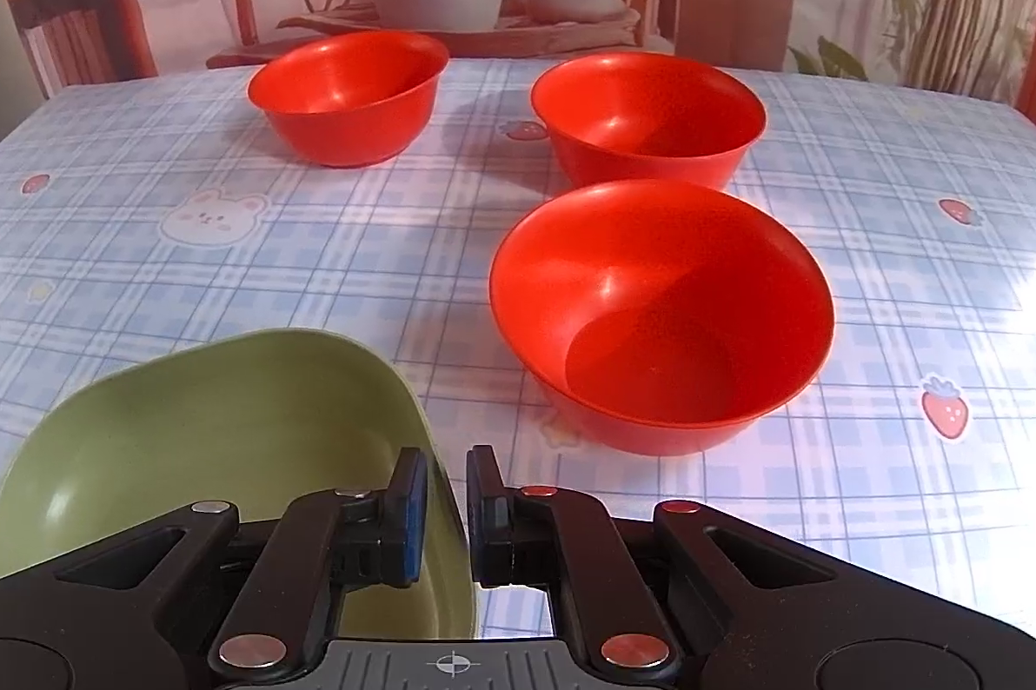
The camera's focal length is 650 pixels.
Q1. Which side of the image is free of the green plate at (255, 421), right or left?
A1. right

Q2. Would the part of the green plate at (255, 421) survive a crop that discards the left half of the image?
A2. no

